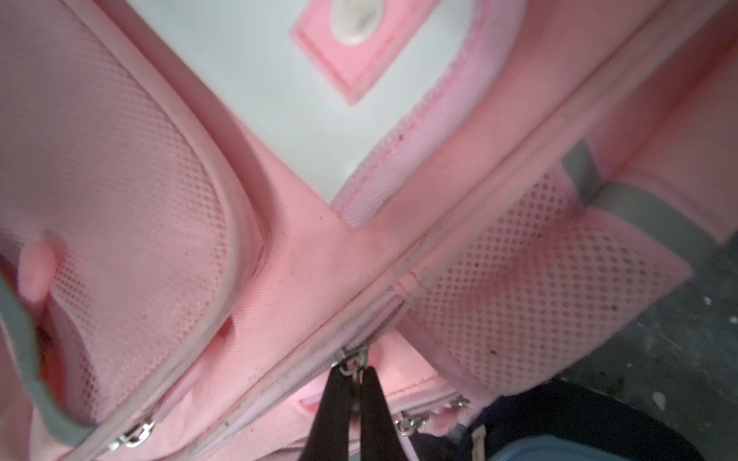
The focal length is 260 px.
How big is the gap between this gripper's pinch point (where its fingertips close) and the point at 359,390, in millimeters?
9

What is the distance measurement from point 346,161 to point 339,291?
42mm

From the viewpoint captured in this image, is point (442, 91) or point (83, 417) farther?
point (83, 417)

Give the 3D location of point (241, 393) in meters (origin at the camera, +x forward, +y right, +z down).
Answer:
(0.101, -0.044, 0.060)

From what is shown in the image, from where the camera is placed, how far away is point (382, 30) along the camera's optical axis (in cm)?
5.5

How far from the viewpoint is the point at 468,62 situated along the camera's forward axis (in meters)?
0.054

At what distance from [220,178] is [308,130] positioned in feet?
0.092

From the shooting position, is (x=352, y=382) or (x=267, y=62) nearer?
(x=267, y=62)

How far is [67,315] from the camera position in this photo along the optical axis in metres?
0.089

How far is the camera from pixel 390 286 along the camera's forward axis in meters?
0.082

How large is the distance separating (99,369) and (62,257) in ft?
0.125

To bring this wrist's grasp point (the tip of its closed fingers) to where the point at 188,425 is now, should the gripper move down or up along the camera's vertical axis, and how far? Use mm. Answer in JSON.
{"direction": "down", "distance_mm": 26}

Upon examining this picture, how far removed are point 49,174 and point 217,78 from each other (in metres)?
0.068

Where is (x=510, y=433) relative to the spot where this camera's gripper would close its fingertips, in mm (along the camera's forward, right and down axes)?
(18, 69, 32)

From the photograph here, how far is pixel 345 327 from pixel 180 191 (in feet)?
0.207

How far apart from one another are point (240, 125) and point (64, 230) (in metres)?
0.072

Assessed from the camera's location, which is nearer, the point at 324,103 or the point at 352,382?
the point at 324,103

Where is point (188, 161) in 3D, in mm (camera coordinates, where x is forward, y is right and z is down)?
(72, -46, -18)

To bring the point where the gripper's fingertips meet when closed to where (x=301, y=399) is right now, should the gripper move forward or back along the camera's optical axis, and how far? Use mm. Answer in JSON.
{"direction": "forward", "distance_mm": 24}

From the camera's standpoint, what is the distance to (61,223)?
8.7 cm

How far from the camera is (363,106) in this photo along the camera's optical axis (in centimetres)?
6.0

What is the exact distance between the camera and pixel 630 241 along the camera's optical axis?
0.238 feet

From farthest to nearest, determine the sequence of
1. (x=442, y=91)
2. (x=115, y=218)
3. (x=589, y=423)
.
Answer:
(x=589, y=423), (x=115, y=218), (x=442, y=91)

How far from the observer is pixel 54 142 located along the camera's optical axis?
0.270ft

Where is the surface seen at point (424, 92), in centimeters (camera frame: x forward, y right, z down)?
(5.7, 1.5, -2.8)

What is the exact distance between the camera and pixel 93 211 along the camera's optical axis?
85 millimetres

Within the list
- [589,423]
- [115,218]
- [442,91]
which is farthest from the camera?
[589,423]
